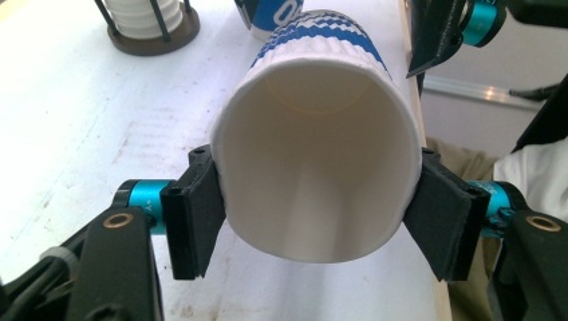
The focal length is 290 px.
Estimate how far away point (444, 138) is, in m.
0.974
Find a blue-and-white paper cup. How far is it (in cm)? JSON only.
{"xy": [288, 203], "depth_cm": 12.5}
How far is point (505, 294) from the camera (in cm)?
6.6
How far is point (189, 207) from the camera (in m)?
0.076
